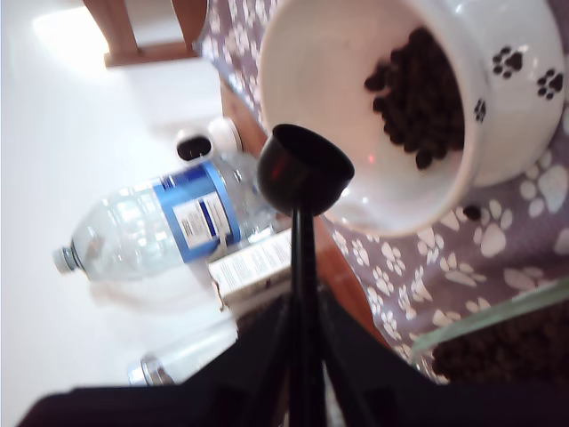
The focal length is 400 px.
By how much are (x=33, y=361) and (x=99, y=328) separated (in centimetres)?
10.7

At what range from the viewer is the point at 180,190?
61.8cm

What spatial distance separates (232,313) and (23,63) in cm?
66.5

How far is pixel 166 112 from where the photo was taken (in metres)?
0.798

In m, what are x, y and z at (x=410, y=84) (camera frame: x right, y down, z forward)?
(0.055, -0.061, 0.186)

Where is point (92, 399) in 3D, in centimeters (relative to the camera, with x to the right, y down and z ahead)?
(-2.8, 2.5, 5.7)

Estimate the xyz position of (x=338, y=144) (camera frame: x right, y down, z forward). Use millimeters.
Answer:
(29, -44, 240)

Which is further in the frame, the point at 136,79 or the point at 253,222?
the point at 136,79

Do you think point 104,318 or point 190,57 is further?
point 190,57

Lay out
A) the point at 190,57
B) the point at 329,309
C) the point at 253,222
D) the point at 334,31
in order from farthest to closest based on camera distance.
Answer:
the point at 190,57 > the point at 253,222 > the point at 334,31 > the point at 329,309

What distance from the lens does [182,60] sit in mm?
769

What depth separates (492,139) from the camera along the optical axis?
0.575ft

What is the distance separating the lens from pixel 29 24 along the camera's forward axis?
2.756ft

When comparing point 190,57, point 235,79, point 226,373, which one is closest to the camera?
point 226,373

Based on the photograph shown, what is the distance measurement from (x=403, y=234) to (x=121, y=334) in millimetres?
590

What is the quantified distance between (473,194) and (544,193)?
4.9cm

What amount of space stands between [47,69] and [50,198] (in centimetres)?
28.3

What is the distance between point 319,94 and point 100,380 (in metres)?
0.604

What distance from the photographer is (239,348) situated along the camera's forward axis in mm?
95

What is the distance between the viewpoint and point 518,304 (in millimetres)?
153

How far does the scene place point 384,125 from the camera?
217 mm

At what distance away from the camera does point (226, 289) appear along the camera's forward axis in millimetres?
558

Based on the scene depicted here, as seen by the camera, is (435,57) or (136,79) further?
(136,79)
